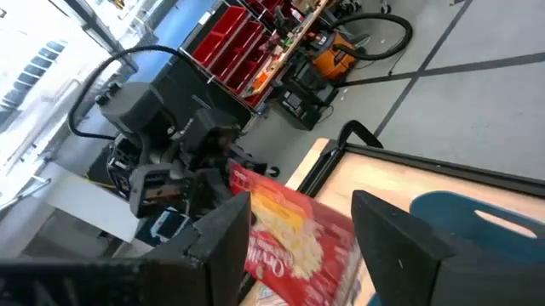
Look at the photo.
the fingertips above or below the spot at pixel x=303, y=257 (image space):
above
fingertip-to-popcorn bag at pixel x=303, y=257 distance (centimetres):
15.5
